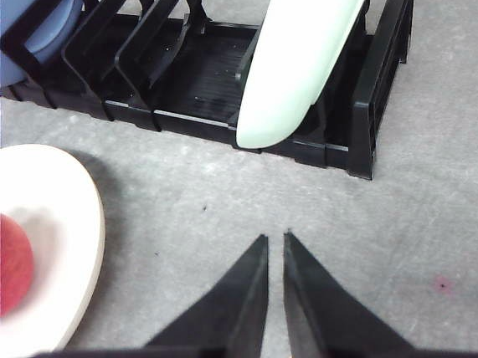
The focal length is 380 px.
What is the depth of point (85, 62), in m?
0.295
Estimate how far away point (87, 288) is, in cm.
23.4
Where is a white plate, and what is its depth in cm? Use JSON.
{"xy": [71, 233], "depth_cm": 27.8}
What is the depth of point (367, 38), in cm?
29.4
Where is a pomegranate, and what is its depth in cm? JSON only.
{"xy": [12, 274], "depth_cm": 23.9}
